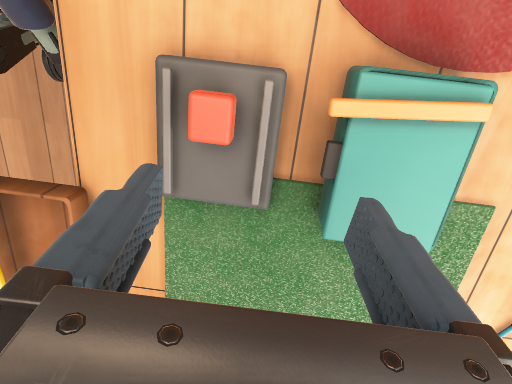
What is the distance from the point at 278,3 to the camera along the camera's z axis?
0.891 ft

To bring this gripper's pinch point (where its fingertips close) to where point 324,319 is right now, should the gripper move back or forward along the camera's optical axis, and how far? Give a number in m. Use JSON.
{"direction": "back", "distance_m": 0.087}

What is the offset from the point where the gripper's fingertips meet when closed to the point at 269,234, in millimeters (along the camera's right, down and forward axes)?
(14, 43, 205)

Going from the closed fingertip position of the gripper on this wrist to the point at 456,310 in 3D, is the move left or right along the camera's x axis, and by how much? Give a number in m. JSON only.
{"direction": "right", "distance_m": 0.057}

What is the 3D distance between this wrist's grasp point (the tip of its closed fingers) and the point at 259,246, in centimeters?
22.0

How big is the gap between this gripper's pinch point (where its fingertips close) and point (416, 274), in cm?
7.6

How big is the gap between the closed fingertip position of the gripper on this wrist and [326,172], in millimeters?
138

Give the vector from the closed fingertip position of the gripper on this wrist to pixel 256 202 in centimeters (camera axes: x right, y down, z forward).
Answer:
(-0.1, 0.4, 15.6)

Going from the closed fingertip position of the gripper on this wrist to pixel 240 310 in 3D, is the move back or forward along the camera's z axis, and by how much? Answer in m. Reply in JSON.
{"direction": "back", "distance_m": 0.089}

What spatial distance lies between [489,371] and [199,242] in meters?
0.329

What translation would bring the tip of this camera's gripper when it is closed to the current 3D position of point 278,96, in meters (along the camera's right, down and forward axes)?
(0.019, -0.093, 0.124)

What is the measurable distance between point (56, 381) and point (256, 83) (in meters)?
0.262

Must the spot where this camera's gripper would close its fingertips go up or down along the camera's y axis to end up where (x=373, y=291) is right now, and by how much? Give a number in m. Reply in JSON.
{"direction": "down", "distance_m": 0.033}

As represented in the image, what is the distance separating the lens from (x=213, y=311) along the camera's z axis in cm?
6.3

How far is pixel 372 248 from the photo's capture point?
12.8cm

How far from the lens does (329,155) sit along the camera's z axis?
26.8cm

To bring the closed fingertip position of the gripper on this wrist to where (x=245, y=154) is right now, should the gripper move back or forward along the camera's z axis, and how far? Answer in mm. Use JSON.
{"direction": "forward", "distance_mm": 147}

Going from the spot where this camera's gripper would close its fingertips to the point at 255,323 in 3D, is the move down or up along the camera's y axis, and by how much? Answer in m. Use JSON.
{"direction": "down", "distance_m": 0.020}

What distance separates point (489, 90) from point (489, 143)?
9.6 centimetres

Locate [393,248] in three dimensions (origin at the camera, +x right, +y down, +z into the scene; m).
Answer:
(0.051, 0.021, 0.114)
